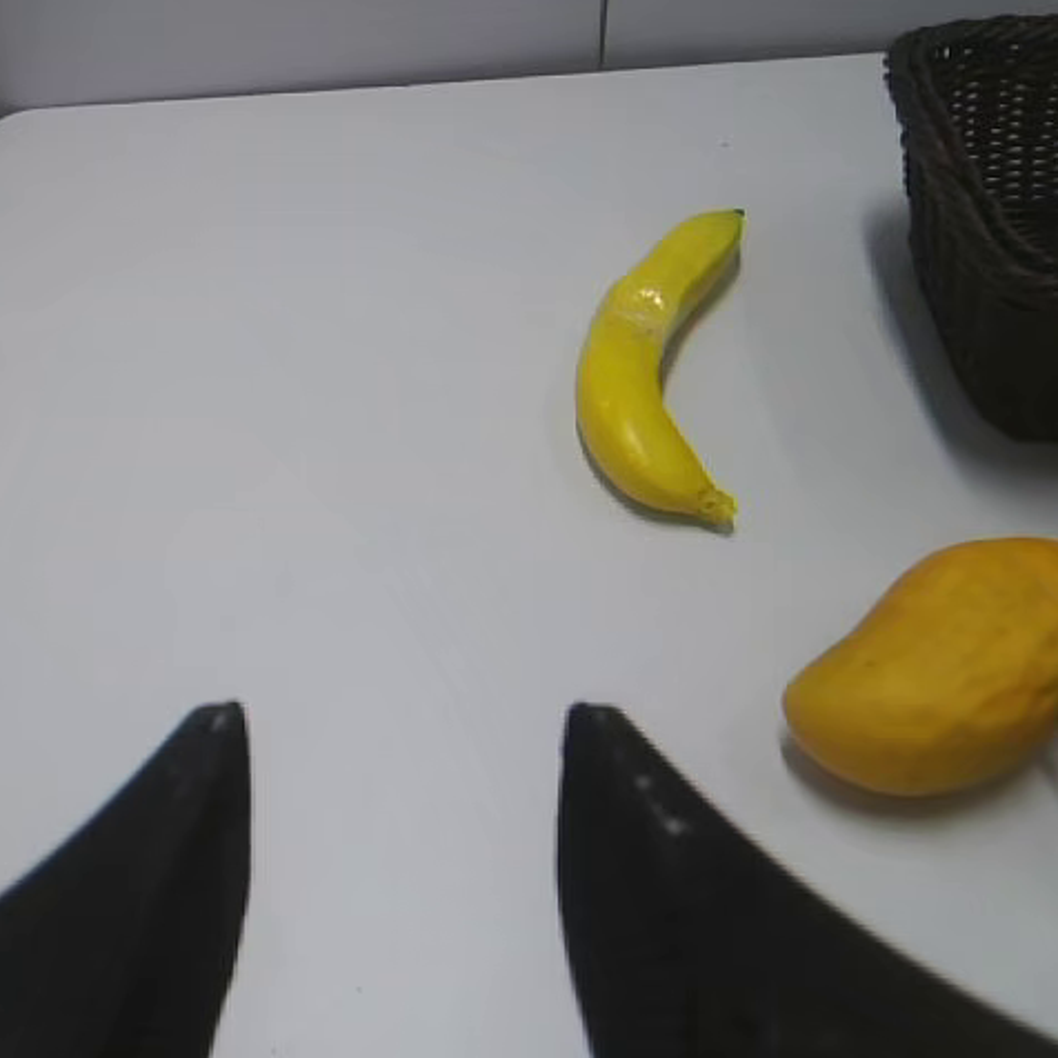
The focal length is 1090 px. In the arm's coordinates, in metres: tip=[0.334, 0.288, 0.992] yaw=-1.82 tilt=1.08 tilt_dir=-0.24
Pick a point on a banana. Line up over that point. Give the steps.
Banana: at (654, 367)
Spot straight below the gripper: below the picture
Error right in the picture ≈ 0.113 m
Error up in the picture ≈ 0.305 m
Picture right, in the arm's axes = (cos(yaw), sin(yaw)) = (cos(-1.82), sin(-1.82)) = (-0.247, -0.969)
Picture up, in the arm's axes = (-sin(yaw), cos(yaw)) = (0.969, -0.247)
Move = error right · picture right + error up · picture up = 0.113 · (-0.247, -0.969) + 0.305 · (0.969, -0.247) = (0.268, -0.185) m
Goal = tip + move = (0.334, 0.288) + (0.268, -0.185) = (0.602, 0.103) m
Distance to move = √(0.268² + (-0.185)²) = 0.326 m
Already lined up (within 0.02 m)? 0.326 ≥ 0.02, so no
